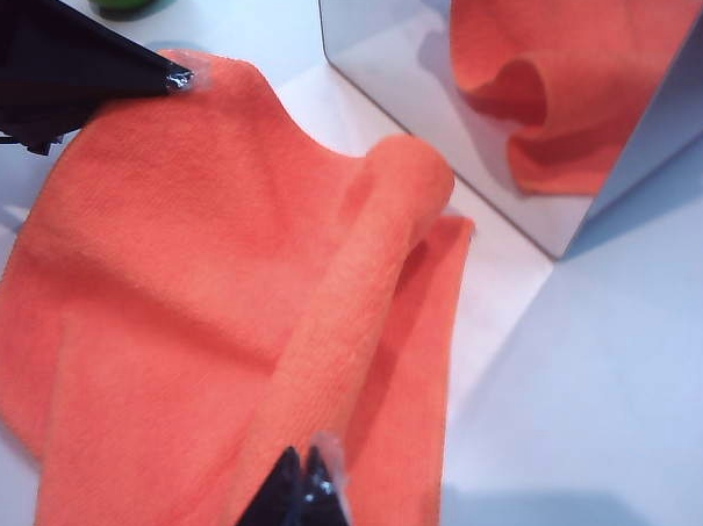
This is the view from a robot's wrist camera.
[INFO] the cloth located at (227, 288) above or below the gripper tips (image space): Above.
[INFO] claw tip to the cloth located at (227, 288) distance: 6 in.
